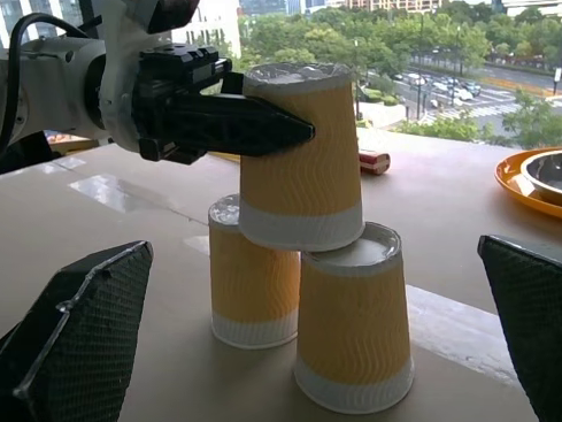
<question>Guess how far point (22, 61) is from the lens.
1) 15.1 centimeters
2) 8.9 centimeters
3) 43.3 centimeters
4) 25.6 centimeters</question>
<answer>4</answer>
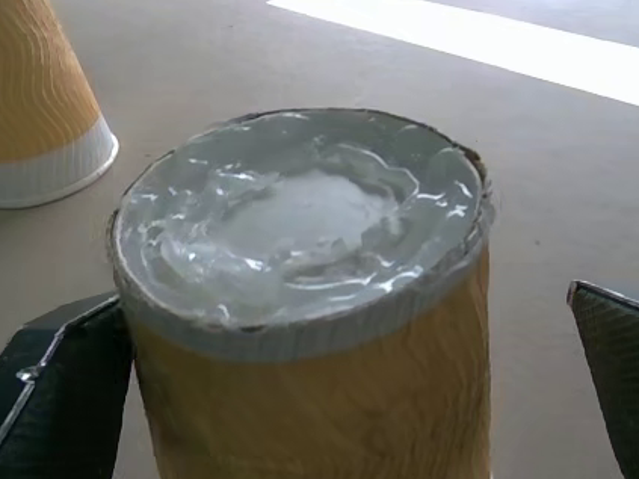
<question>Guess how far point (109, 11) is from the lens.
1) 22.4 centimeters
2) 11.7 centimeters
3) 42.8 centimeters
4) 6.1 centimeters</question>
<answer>3</answer>
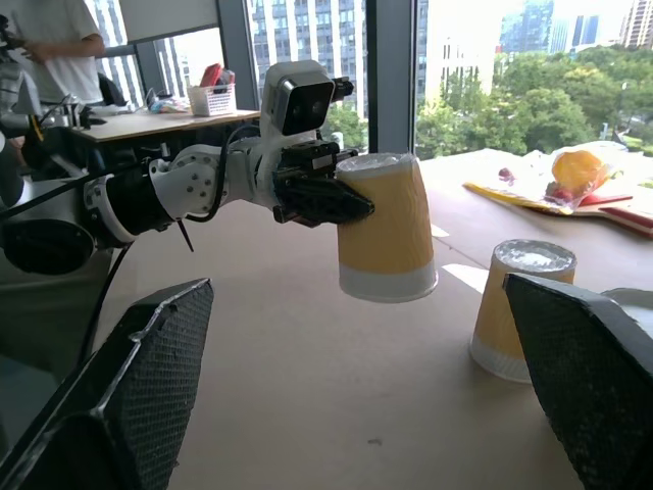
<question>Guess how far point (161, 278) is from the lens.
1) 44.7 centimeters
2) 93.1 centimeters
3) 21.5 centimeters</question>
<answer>1</answer>
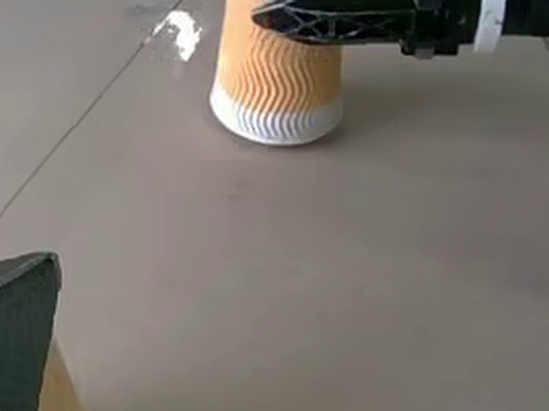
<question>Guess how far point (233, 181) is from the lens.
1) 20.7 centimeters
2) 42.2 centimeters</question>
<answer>2</answer>
